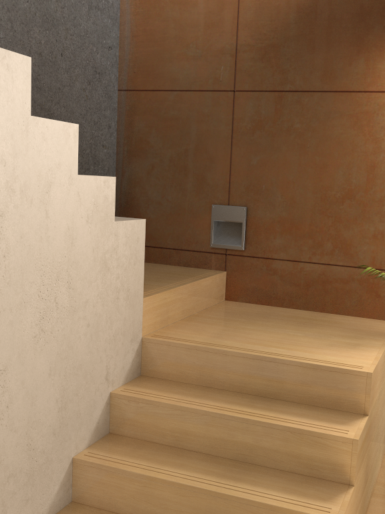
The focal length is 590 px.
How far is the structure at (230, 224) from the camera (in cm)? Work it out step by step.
Endpoints: (228, 205), (228, 249)
Physical size: about 26.6 cm
Apparent size = 249 - 205 = 44 px
Distance = focal length * physical size / apparent size = 590 * 26.6 / 44 = 356.7 cm
